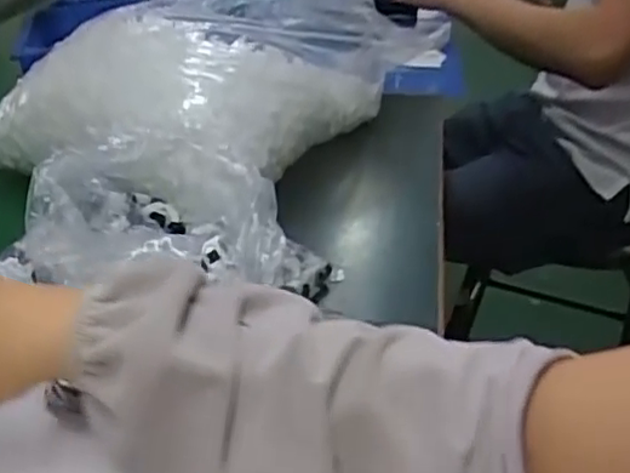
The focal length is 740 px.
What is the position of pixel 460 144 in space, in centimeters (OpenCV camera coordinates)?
(22.3, -14.0, 124.7)

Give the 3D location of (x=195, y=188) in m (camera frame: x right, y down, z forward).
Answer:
(-0.090, -0.036, 0.554)

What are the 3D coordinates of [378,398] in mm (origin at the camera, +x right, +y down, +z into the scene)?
(26, 69, 317)

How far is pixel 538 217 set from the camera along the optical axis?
1125mm

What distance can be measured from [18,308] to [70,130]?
34.8 cm

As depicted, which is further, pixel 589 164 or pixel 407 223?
pixel 589 164

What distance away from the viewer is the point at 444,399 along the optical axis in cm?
31.8

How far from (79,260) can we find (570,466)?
0.967ft

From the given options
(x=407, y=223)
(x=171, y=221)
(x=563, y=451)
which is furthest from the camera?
(x=407, y=223)

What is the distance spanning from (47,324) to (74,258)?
0.145 metres

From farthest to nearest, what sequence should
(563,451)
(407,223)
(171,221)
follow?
(407,223)
(171,221)
(563,451)

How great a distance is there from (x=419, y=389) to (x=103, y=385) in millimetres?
135

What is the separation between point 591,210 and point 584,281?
0.419m

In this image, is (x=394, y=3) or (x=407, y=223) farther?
(x=394, y=3)

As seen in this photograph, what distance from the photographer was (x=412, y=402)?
0.317 m

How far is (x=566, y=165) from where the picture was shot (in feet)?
3.727

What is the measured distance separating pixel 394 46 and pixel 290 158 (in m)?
0.217

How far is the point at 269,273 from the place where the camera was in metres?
0.473

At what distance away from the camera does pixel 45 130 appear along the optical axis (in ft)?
2.124

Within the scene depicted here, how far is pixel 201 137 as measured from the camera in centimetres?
54.4

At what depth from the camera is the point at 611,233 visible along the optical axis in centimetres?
113.6

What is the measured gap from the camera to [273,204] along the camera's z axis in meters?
0.488
